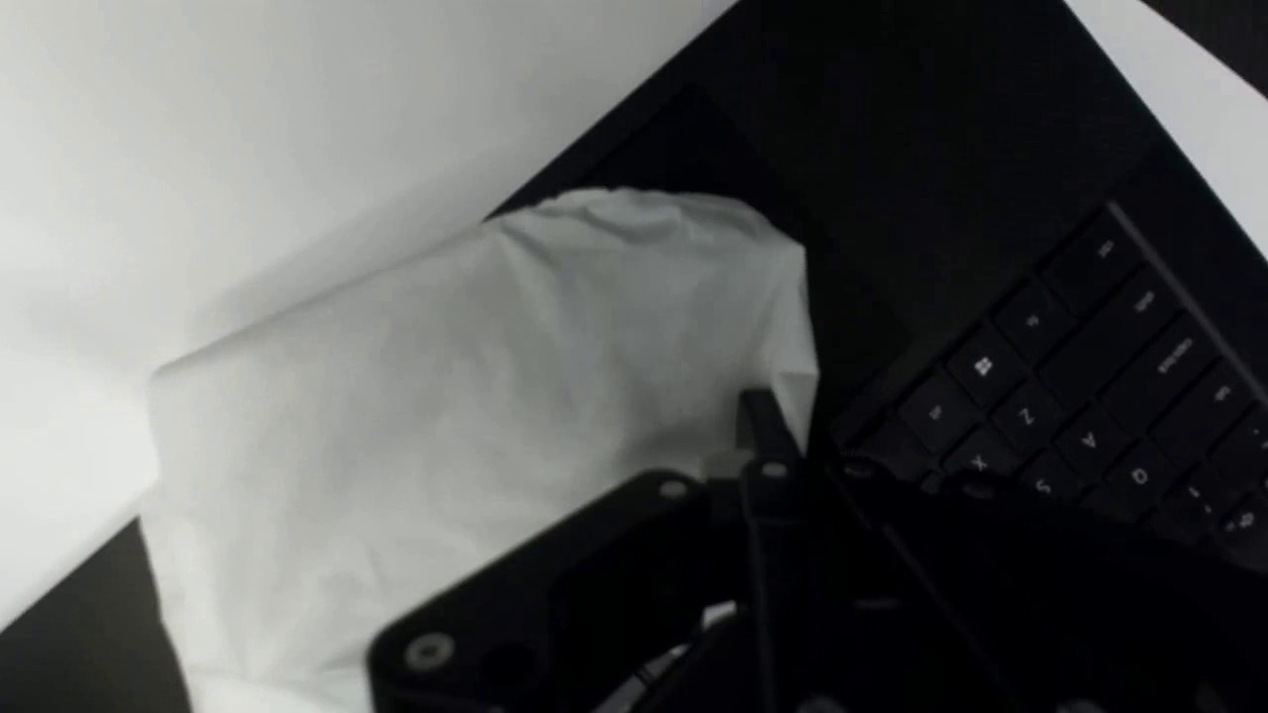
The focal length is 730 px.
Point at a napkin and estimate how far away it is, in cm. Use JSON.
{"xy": [446, 426], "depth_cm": 16.5}
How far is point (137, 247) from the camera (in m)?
0.178
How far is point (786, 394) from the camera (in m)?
0.162
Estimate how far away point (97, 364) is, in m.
0.178
